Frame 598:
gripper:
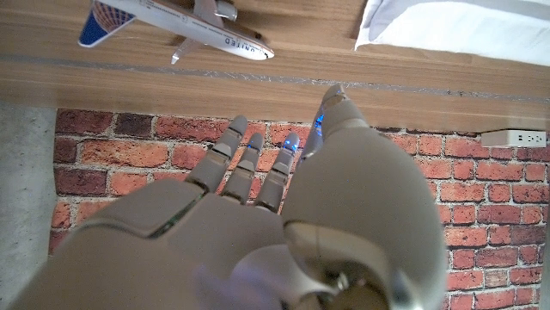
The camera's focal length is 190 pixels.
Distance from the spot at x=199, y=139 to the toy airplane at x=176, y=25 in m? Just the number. 0.389
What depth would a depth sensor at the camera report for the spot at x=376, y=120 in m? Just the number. 0.510
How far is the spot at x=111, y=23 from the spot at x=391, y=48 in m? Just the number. 0.246
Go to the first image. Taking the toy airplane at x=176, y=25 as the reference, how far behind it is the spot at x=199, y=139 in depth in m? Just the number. 0.364
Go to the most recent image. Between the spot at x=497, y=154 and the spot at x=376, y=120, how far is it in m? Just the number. 0.528
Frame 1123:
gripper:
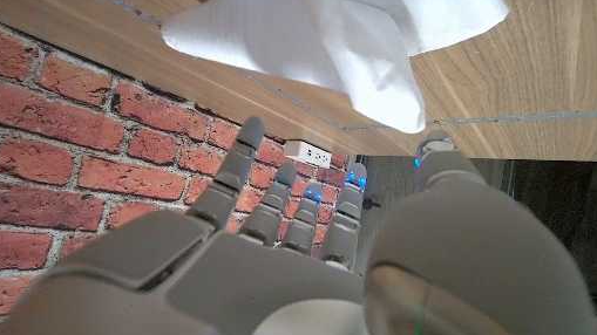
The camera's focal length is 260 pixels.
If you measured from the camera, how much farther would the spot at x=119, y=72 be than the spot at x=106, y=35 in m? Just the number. 0.143
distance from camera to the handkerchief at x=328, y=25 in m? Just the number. 0.136
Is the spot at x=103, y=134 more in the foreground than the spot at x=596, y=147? No.
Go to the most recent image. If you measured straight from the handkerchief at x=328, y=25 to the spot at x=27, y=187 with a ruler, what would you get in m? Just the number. 0.561
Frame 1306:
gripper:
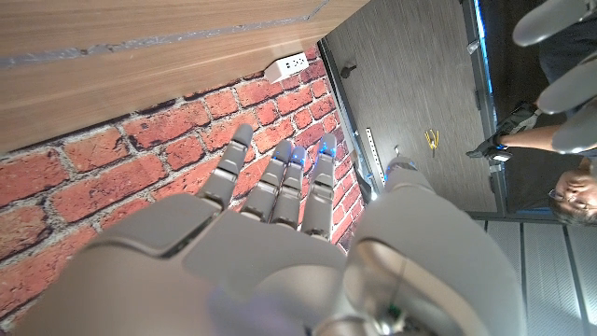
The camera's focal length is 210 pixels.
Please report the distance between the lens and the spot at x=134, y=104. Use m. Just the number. 0.408
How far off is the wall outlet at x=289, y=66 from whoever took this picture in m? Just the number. 0.656
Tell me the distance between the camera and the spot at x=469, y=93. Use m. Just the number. 1.438
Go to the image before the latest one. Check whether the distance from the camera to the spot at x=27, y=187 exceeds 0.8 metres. No.
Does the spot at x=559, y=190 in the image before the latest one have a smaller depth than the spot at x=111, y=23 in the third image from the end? No.
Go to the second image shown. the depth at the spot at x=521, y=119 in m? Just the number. 0.339
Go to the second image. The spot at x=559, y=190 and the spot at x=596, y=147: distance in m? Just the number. 1.258
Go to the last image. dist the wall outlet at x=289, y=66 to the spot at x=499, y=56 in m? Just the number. 1.416
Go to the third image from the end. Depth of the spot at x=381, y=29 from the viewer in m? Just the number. 0.175
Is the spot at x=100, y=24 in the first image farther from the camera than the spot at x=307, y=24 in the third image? No.
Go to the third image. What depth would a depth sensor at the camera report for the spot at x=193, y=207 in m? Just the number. 0.074
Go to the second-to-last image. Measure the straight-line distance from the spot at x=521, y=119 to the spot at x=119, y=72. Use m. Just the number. 0.676
